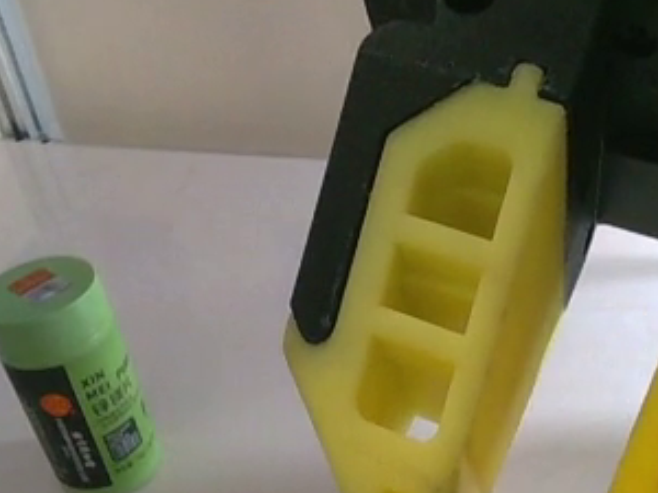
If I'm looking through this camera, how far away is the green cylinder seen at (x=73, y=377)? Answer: 366 mm.
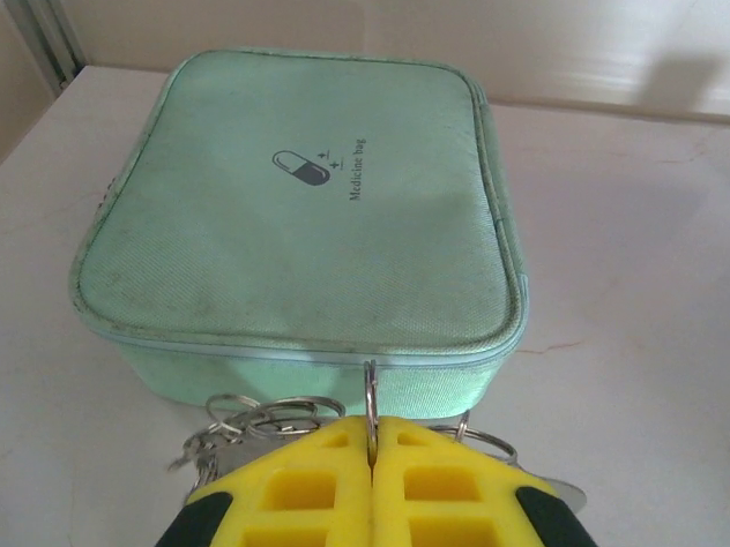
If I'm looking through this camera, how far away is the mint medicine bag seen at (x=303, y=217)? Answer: 248 mm.
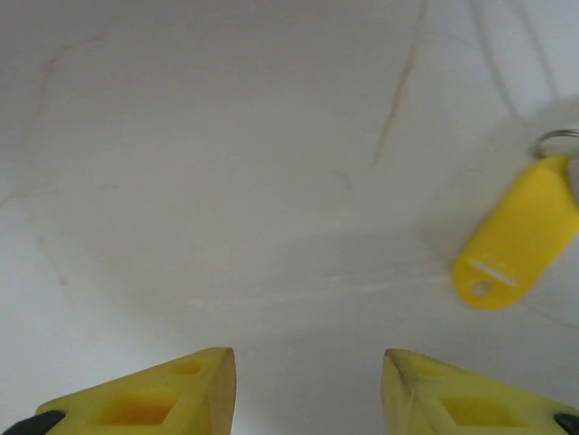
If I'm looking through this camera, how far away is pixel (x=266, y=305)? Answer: 141 mm.
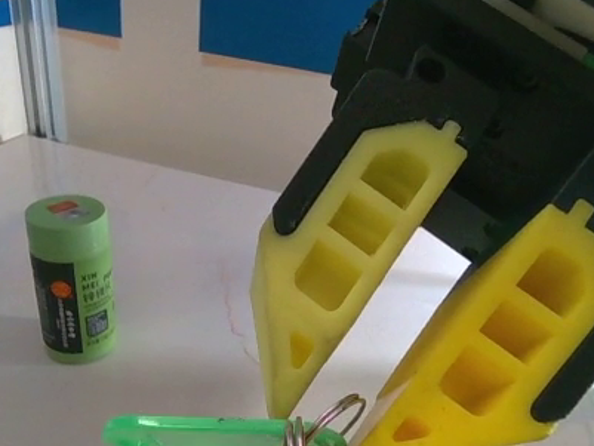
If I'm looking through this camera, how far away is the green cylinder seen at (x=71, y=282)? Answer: 365 mm.
